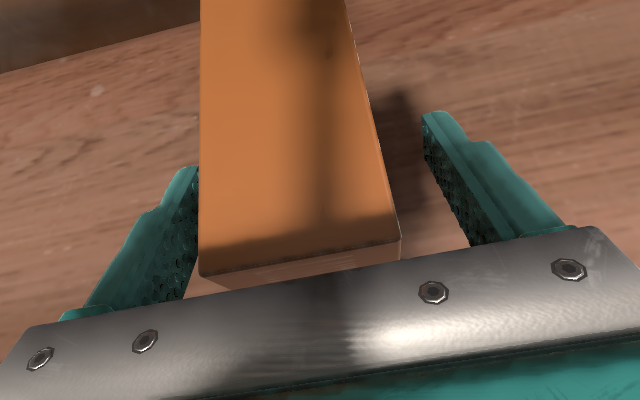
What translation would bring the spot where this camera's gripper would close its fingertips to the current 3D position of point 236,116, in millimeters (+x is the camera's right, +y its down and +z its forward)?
(-21, -8, -46)

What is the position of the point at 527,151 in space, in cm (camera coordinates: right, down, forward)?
(10.8, -2.5, 19.1)

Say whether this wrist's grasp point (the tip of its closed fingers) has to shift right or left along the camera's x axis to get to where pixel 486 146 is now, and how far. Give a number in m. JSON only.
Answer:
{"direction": "right", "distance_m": 0.054}

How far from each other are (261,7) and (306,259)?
0.09 meters

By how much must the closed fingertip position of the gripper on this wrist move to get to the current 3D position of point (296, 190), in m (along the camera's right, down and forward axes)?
(-0.003, 0.014, -0.060)

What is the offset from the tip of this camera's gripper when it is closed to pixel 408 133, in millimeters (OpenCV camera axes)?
(54, -22, 56)

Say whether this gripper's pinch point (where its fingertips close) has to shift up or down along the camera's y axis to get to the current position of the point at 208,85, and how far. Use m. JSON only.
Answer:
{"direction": "up", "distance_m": 0.019}

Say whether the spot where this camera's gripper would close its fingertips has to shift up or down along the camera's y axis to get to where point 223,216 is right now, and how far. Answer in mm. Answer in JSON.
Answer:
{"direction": "down", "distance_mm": 20}

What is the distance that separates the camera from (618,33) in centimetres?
20.9

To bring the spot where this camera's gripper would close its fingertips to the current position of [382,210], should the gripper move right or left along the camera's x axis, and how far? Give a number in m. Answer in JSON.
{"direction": "right", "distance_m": 0.018}

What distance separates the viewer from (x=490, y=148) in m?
0.11

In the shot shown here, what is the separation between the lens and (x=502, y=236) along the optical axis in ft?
0.27

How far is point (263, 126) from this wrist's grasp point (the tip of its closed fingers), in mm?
51

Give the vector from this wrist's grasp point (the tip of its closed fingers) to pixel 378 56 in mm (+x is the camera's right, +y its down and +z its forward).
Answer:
(41, -76, 82)

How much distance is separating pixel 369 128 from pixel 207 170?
45 mm

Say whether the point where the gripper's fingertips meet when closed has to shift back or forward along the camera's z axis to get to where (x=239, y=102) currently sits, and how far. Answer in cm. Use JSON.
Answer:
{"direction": "back", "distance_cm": 4.4}

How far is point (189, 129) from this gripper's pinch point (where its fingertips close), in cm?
12.3

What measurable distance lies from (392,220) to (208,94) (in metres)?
0.07

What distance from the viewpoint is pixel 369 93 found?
0.22 m

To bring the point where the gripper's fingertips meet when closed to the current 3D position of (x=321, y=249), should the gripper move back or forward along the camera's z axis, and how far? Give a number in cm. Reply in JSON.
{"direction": "back", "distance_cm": 6.7}
